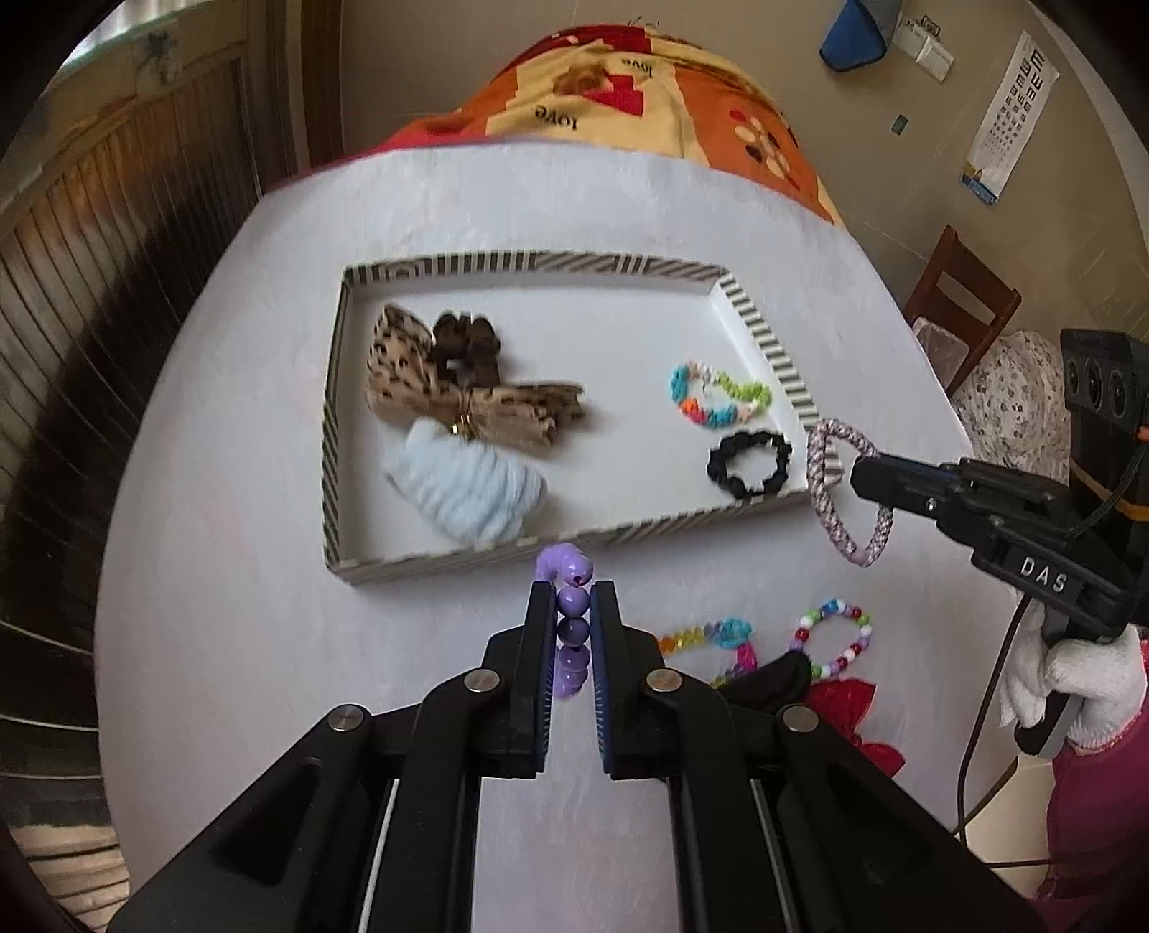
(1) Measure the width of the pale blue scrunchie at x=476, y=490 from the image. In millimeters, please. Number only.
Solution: 47
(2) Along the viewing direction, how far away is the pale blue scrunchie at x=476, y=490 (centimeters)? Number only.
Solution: 21.1
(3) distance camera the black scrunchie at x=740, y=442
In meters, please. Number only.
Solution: 0.295
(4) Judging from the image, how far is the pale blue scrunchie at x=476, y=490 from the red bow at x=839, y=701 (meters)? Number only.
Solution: 0.256
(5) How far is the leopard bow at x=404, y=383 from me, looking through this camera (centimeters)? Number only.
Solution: 23.8
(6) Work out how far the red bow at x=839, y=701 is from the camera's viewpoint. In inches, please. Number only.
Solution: 8.6
